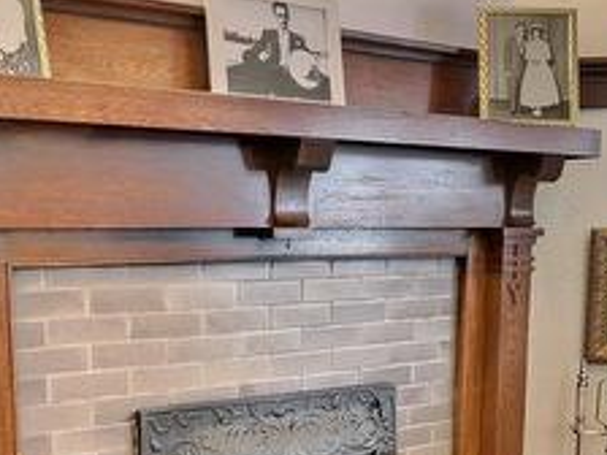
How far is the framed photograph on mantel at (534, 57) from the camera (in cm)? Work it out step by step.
Opposite edges: (528, 7), (528, 120)
True size ≈ 29.5 cm
Size in pixels = 120 - 7 = 113 px
Focal length ≈ 770 px
Depth = focal length × true size / size in pixels = 770 × 29.5 / 113 = 201.0 cm
